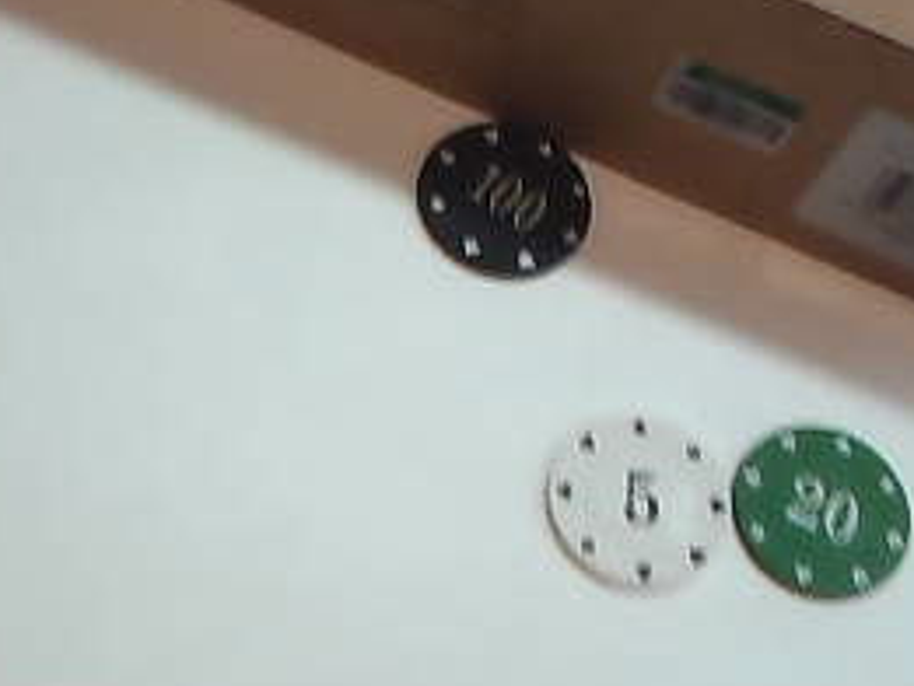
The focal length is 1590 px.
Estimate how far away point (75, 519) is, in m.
0.300
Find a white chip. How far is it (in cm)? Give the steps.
Pixel: (635, 502)
Edge pixels: (548, 504), (726, 504)
Span in pixels = 726 − 548 = 178 px
Actual span ≈ 3.8 cm
Distance from the camera = focal length × actual span ÷ span in pixels = 1590 × 3.8 ÷ 178 = 33.9 cm
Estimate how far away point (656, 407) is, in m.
0.334
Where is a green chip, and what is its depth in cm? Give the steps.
Pixel: (821, 509)
Edge pixels: (821, 428), (821, 600)
Span in pixels = 600 − 428 = 172 px
Actual span ≈ 3.7 cm
Distance from the camera = focal length × actual span ÷ span in pixels = 1590 × 3.7 ÷ 172 = 34.2 cm
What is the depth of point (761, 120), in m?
0.327
